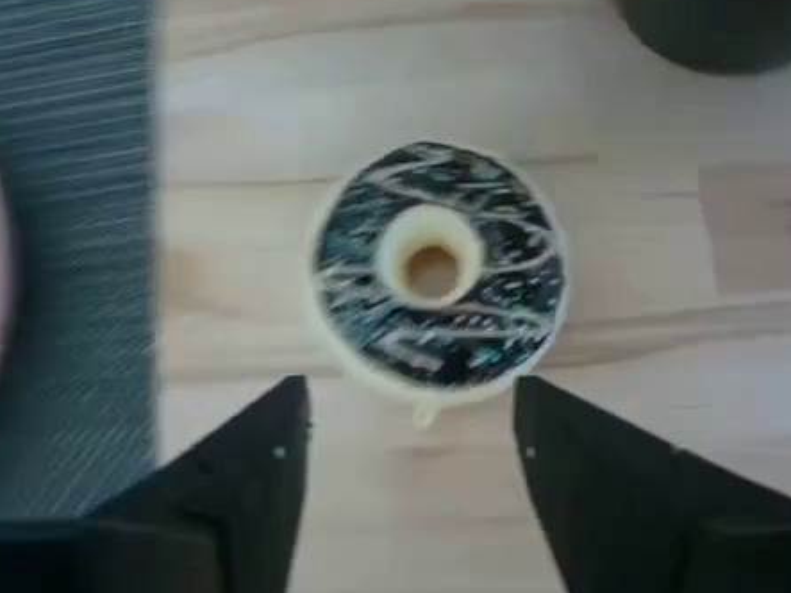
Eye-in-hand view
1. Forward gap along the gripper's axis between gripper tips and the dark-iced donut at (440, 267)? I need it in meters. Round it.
0.09 meters.
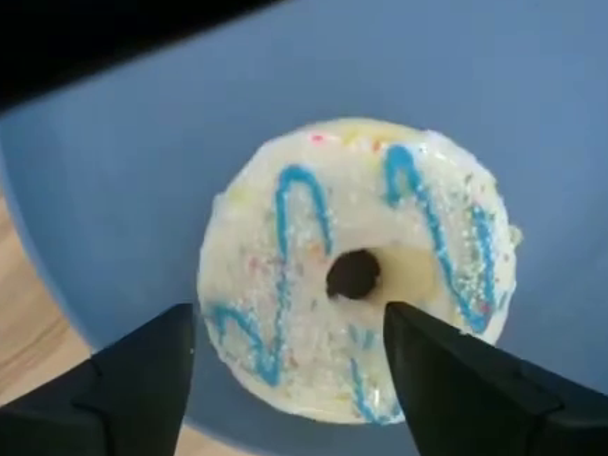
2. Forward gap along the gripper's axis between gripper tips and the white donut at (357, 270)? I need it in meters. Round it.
0.01 meters.
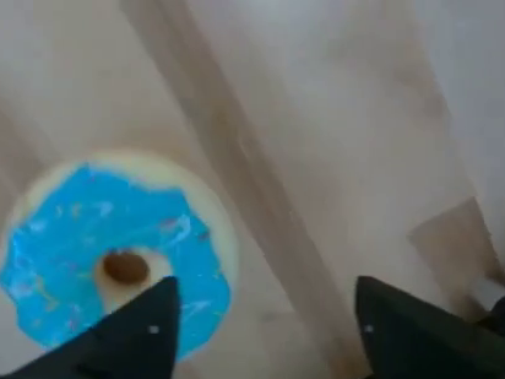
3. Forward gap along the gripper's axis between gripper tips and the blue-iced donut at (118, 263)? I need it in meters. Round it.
0.03 meters.
